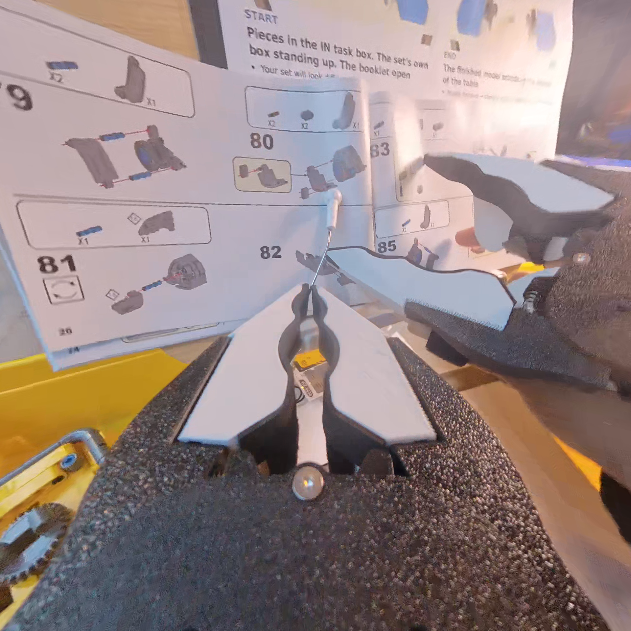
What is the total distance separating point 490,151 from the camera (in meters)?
0.20

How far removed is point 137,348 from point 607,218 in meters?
0.23

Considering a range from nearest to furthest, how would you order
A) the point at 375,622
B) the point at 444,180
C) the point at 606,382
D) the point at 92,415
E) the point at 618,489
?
the point at 375,622 → the point at 606,382 → the point at 618,489 → the point at 444,180 → the point at 92,415

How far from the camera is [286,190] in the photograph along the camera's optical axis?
14.8 centimetres

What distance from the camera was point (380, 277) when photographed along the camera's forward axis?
0.14 meters

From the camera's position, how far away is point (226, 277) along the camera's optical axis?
0.14 metres

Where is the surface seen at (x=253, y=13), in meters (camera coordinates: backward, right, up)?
(-0.128, -0.030, 0.146)

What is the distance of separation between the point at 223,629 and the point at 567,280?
0.14 meters

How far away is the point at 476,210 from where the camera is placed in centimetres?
17.4

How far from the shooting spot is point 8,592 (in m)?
0.11

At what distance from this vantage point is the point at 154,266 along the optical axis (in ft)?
0.43

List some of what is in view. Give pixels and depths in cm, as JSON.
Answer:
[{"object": "printed sheet", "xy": [341, 44], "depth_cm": 14.6}]

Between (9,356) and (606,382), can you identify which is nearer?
(606,382)

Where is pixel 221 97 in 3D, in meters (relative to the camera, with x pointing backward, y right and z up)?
(-0.128, -0.046, 0.106)

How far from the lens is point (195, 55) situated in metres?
0.12

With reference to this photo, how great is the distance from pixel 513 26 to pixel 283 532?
1.042 feet

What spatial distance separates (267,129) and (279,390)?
5.31 inches

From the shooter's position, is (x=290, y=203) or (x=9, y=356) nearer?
(x=290, y=203)
